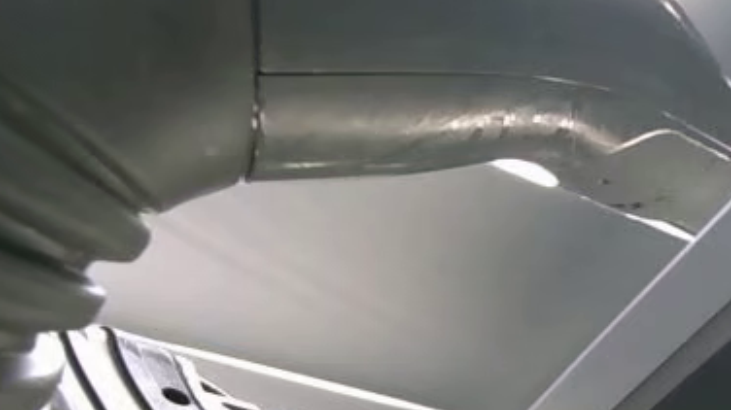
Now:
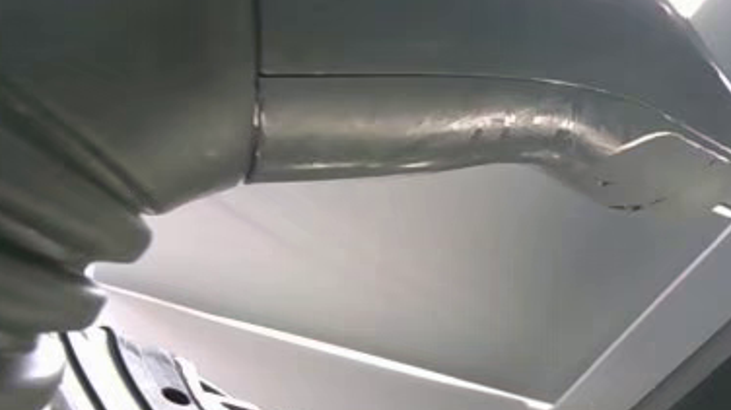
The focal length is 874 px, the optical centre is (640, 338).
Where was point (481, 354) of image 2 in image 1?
[437, 378]
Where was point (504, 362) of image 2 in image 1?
[461, 386]
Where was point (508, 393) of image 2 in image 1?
out of view
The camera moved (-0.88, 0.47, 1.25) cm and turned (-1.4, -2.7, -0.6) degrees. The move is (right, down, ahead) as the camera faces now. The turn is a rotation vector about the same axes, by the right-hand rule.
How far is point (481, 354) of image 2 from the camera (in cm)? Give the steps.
In image 1: (437, 378)
Lens distortion: small
Corrected for the turn = (437, 378) rotated by (1.4, 2.7, 0.6) degrees = (480, 354)
Parallax in x = 480 - 481 = -1 px, too small to triangulate
Depth by eye ≈ 458.5 cm
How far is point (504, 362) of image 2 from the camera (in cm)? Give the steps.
In image 1: (461, 386)
Lens distortion: small
Corrected for the turn = (461, 386) rotated by (1.4, 2.7, 0.6) degrees = (503, 363)
Parallax in x = 503 - 504 = -1 px, too small to triangulate
Depth by eye ≈ 463.8 cm
